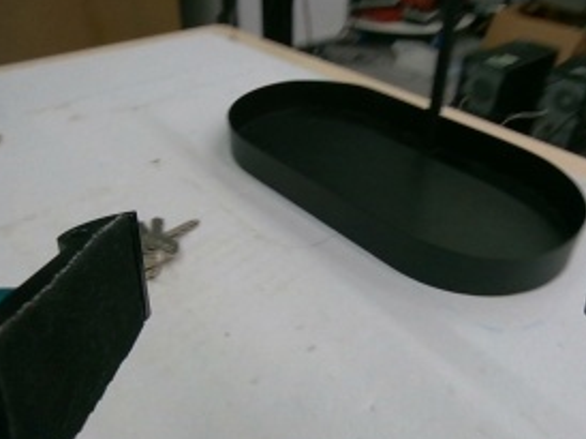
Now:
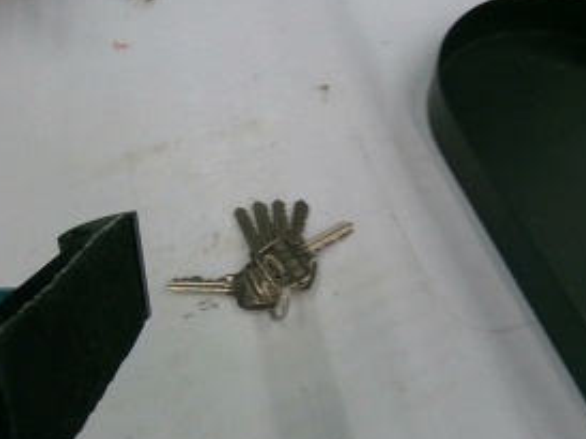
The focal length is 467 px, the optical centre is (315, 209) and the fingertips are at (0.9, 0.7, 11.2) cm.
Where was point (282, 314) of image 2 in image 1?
[158, 278]
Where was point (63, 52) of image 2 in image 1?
out of view
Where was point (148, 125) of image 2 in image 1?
[16, 208]
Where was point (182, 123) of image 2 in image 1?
[46, 200]
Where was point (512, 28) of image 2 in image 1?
[274, 110]
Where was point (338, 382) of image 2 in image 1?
[215, 299]
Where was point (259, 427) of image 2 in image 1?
[162, 341]
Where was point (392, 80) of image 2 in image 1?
[203, 147]
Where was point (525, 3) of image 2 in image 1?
[272, 93]
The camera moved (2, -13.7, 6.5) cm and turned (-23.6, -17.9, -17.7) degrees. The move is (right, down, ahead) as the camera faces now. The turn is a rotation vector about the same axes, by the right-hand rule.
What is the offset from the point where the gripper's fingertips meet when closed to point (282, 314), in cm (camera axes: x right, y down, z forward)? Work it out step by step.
Match in image 1: (158, 278)
Lens distortion: small
With the camera's turn undone = (158, 278) rotated by (23.6, 17.9, 17.7) degrees = (323, 57)
Disparity in y = 57 - 314 = -257 px
Pixels from centre = 57 - 209 = -152 px
Depth = (focal length · move down - pixels from centre · move ahead) / disparity = (467 · (-13.7) - (-152) · 6.5) / (-257) = (-6397.9 - (-988)) / (-257) = -5409.9 / (-257) = 21.1 cm
Right of the camera = (x - centre x) · depth / focal length = (282 - 315) · 21.1 / 467 = -1.5 cm
Down from the camera = (y - centre y) · depth / focal length = (314 - 209) · 21.1 / 467 = 4.7 cm
From the fingertips = (right, down, depth) - fingertips = (-1.5, 4.7, 21.1) - (0.9, 0.7, 11.2) = (-2.4, 4.0, 9.9) cm
Would the fingertips close on that exact spot? no
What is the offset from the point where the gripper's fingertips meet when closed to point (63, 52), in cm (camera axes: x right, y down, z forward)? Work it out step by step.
Match in image 1: out of view, so can't triangulate
Depth by eye ≈ 29.3 cm
Right of the camera ≈ -16.0 cm
Down from the camera ≈ -9.9 cm
From the fingertips = (right, down, depth) - fingertips = (-16.0, -9.9, 29.3) - (0.9, 0.7, 11.2) = (-16.9, -10.6, 18.1) cm
Would the fingertips close on that exact spot? no
